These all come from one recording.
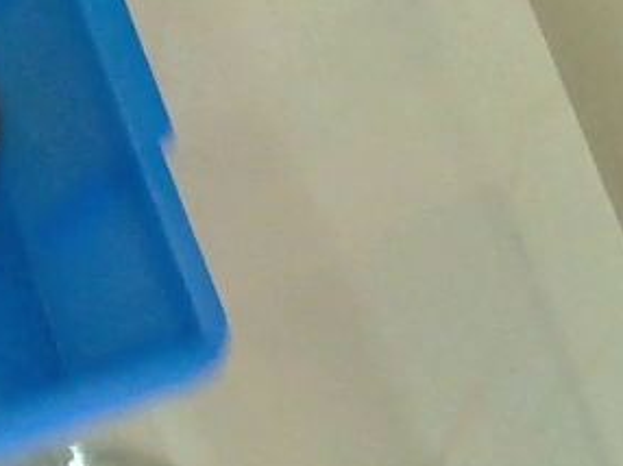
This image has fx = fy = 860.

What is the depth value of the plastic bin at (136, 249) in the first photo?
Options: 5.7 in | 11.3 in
11.3 in
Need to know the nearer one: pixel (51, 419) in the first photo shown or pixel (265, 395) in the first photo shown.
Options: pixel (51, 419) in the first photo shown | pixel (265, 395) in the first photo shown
pixel (51, 419) in the first photo shown
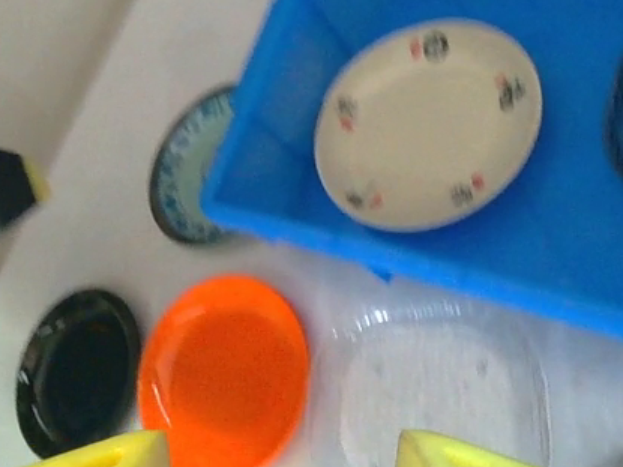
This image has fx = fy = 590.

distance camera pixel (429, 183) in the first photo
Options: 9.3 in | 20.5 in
20.5 in
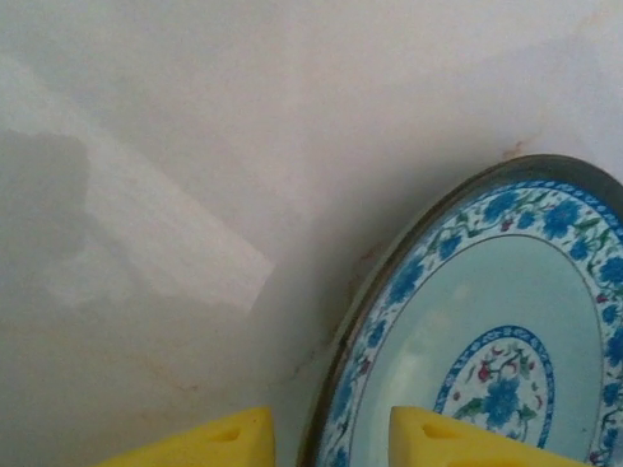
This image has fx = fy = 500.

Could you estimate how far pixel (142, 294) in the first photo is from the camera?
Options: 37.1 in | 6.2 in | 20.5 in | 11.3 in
11.3 in
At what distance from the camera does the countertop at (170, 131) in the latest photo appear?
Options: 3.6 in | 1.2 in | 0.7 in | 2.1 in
3.6 in
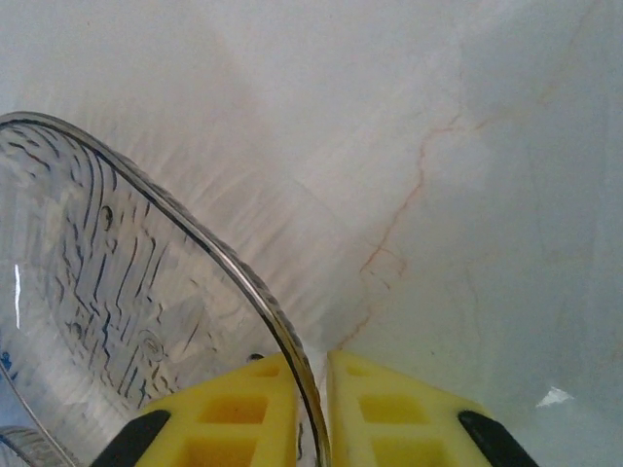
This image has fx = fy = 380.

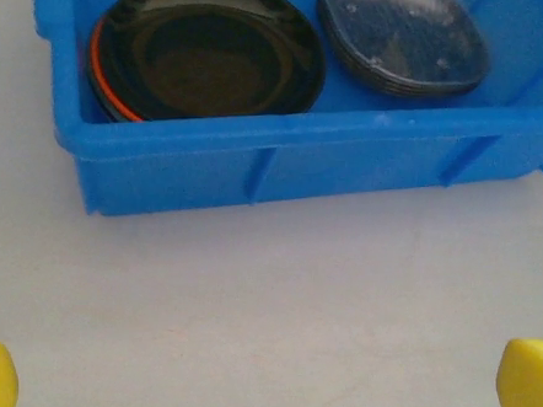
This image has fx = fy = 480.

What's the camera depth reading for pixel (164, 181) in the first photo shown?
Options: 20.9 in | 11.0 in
11.0 in
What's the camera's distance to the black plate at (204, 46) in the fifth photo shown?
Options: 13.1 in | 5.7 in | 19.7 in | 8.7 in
13.1 in
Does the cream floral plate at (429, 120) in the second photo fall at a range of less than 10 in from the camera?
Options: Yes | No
No
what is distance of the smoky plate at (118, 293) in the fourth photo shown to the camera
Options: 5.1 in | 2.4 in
5.1 in
